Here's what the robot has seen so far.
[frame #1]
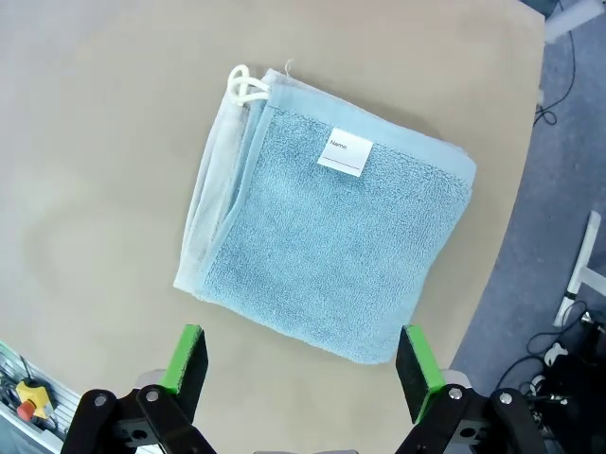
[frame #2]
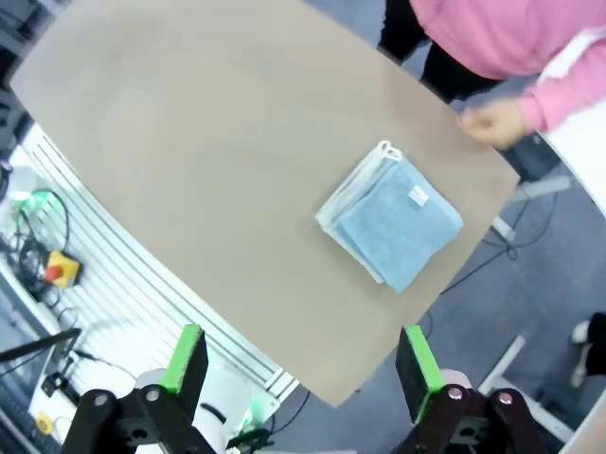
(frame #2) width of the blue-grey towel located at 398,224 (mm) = 204
